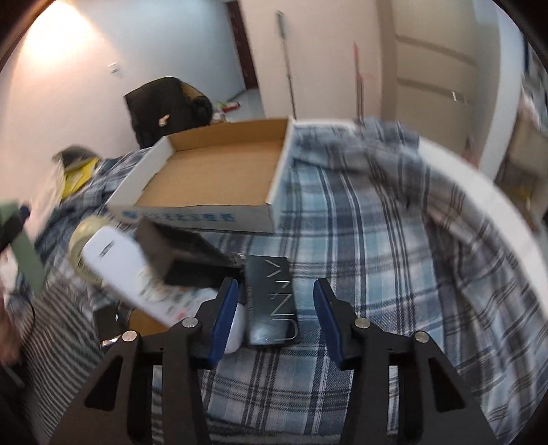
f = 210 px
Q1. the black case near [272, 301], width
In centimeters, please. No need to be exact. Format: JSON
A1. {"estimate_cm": 3}

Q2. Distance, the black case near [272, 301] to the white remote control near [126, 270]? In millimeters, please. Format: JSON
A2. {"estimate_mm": 108}

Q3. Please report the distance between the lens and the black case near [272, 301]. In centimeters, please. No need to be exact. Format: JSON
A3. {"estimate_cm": 14}

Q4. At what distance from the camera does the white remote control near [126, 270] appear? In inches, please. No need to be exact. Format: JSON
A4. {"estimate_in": 5}

